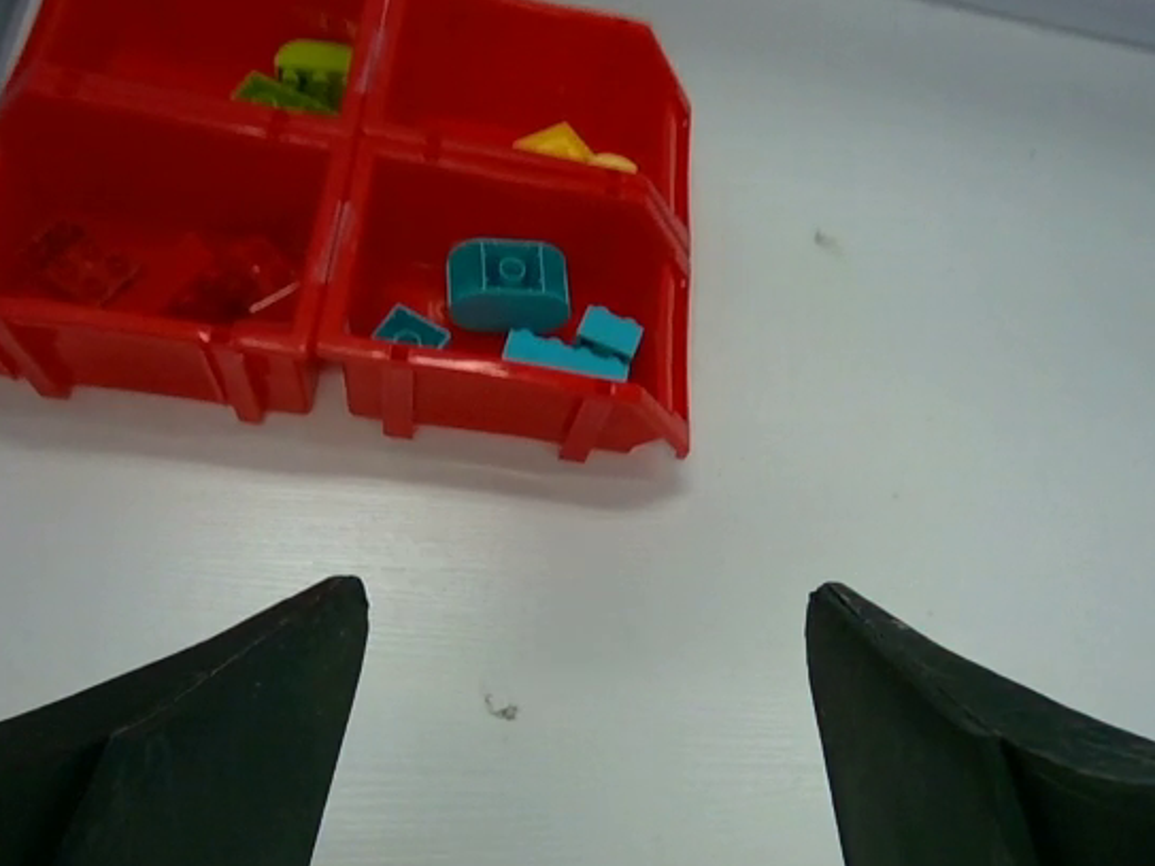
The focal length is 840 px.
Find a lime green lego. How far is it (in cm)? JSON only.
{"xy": [309, 64], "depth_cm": 45.1}
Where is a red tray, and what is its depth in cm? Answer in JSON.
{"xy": [120, 137], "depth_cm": 37.5}
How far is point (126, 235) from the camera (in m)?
0.42
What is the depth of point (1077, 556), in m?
0.48
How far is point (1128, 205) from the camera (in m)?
0.61
